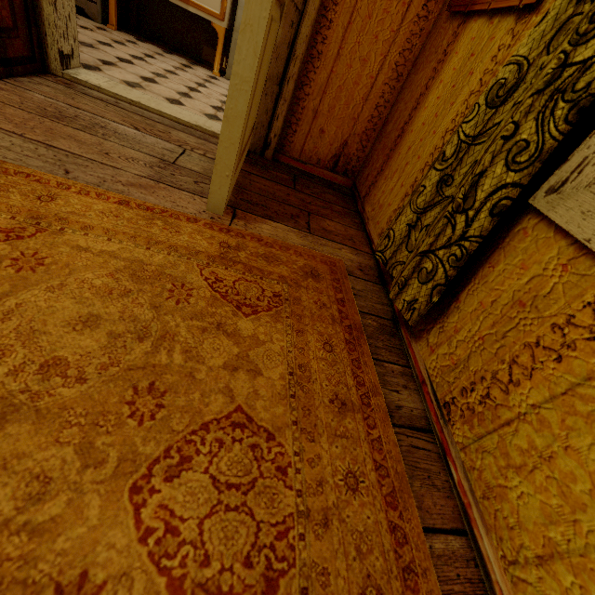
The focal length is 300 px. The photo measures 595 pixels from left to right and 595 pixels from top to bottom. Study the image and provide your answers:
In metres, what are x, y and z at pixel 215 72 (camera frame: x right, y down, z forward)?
(-0.93, -2.55, 3.37)

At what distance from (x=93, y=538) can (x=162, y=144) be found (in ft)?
5.64

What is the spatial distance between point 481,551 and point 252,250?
1.11 metres

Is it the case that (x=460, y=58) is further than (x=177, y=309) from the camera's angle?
Yes

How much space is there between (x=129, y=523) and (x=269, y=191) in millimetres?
1555

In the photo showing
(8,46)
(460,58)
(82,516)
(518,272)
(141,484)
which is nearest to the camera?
(82,516)

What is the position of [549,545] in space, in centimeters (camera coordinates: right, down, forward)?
(48, 47, 57)

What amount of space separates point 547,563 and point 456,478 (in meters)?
0.23

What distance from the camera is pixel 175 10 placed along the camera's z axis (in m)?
3.49

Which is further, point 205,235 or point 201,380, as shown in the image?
point 205,235

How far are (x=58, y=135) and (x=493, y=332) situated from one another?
1843 mm

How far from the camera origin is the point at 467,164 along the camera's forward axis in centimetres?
93

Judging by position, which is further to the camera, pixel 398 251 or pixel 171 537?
pixel 398 251

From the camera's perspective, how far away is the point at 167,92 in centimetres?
230

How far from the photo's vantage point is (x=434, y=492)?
2.51 feet

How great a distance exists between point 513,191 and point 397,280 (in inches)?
17.1

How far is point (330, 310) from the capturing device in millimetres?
1105

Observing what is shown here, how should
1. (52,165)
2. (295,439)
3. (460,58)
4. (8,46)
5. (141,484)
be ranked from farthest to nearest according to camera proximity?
1. (8,46)
2. (460,58)
3. (52,165)
4. (295,439)
5. (141,484)

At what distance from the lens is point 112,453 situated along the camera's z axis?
0.56 m

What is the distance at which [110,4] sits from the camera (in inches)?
118

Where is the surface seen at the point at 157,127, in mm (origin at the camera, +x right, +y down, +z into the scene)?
(-825, -1000, 1754)

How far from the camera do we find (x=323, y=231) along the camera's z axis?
62.5 inches

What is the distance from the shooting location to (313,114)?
1.93 m
